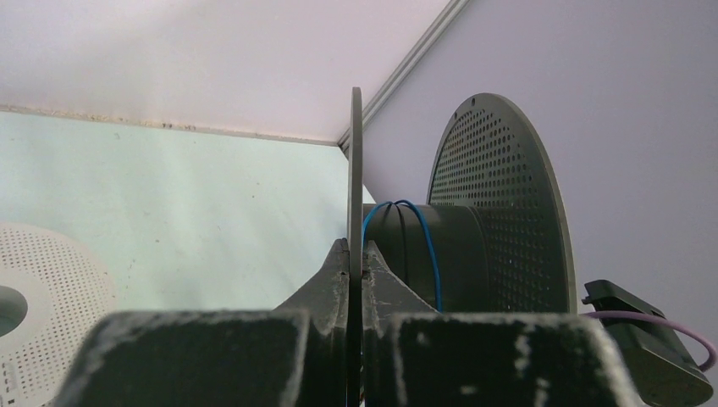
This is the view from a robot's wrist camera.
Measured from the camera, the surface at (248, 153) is 80.6 centimeters away.
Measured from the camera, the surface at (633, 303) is 41.3 centimeters away.
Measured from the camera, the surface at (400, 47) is 92.0 centimeters away.
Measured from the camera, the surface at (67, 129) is 56.8 centimeters away.
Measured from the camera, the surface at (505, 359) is 3.2 centimeters away.
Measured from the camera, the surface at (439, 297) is 15.6 centimeters away.
